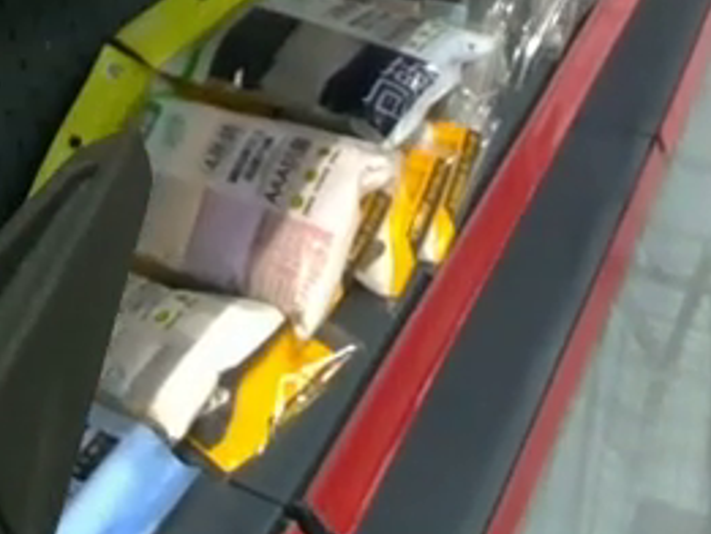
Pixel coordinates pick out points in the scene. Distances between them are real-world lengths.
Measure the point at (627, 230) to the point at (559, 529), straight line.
38.6 cm

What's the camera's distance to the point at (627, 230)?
114.8 cm

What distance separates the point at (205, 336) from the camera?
53.3 cm

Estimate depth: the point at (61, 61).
67.1 cm

